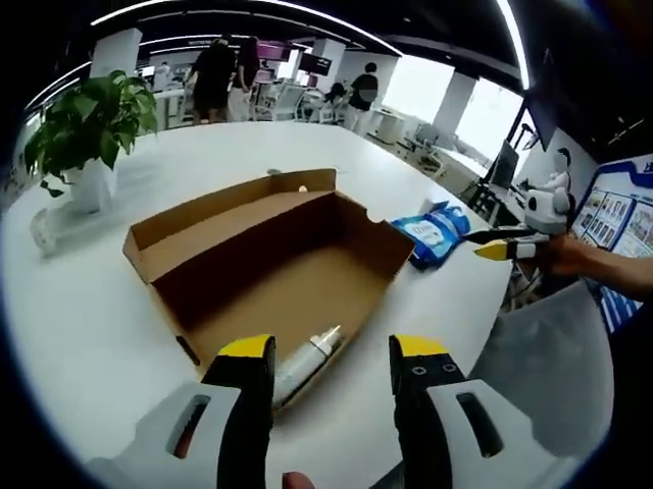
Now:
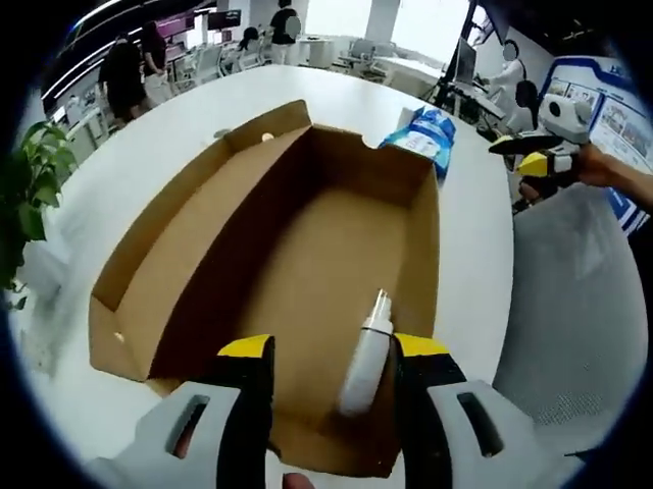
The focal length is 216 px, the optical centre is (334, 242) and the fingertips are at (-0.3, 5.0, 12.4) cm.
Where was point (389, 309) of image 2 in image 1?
[336, 339]
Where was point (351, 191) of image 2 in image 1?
[349, 253]
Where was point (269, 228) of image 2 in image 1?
[274, 255]
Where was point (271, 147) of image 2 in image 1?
[298, 197]
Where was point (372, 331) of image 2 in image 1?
[317, 349]
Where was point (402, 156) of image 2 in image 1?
[393, 234]
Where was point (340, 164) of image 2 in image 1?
[347, 229]
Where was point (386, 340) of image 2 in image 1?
[321, 359]
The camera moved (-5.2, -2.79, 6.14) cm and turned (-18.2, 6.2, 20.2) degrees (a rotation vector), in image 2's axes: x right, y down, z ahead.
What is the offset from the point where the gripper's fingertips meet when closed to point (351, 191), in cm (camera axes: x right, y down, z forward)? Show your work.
In image 1: (349, 253)
Lens distortion: small
Corrected for the turn = (349, 253) rotated by (18.2, -6.2, -20.2) degrees = (317, 182)
Parallax in x = 317 - 351 = -34 px
Pixels from centre = 317 - 334 = -17 px
Depth = (focal length * move right - pixels from centre * move ahead) / parallax = (216 * (-5.2) - (-17) * 6.14) / (-34) = (-1123.2 - (-104.38)) / (-34) = -1018.82 / (-34) = 30.0 cm
Right of the camera: about 2.4 cm
Down from the camera: about -7.3 cm
Offset = (right, down, depth) - fingertips = (2.4, -7.3, 30.0) - (-0.3, 5.0, 12.4) = (2.7, -12.3, 17.6) cm
Between the fingers? no
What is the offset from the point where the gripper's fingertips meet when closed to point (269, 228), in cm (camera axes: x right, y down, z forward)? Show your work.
In image 1: (274, 255)
Lens distortion: small
Corrected for the turn = (274, 255) rotated by (18.2, -6.2, -20.2) degrees = (243, 212)
Parallax in x = 243 - 269 = -26 px
Pixels from centre = 243 - 334 = -91 px
Depth = (focal length * move right - pixels from centre * move ahead) / parallax = (216 * (-5.2) - (-91) * 6.14) / (-26) = (-1123.2 - (-558.74)) / (-26) = -564.46 / (-26) = 21.7 cm
Right of the camera: about -6.7 cm
Down from the camera: about -1.4 cm
Offset = (right, down, depth) - fingertips = (-6.7, -1.4, 21.7) - (-0.3, 5.0, 12.4) = (-6.4, -6.4, 9.3) cm
Between the fingers? no
